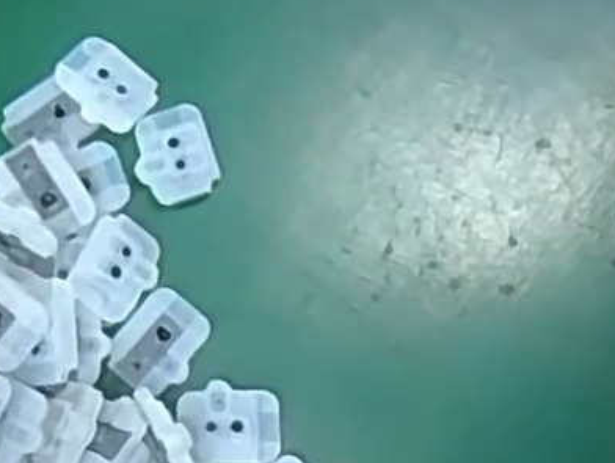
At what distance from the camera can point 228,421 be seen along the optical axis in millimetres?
213

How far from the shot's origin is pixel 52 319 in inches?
7.91

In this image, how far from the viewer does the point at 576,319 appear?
0.234m

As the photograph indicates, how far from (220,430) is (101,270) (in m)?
0.042

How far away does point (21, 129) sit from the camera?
22.4cm

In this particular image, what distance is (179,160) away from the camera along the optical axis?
223 millimetres

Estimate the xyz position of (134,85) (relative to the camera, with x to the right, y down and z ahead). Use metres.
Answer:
(-0.039, -0.033, 0.227)

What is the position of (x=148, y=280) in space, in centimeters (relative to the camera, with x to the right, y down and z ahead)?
(-3.4, 1.0, 21.8)

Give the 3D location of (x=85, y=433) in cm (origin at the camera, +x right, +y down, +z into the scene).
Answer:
(-4.4, 4.0, 19.7)

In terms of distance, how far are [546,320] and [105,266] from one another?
10.0 centimetres

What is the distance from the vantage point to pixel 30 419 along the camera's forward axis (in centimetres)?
19.9

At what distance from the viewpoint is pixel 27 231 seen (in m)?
0.205

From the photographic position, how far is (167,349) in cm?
21.6

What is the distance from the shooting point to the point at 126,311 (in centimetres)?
21.5
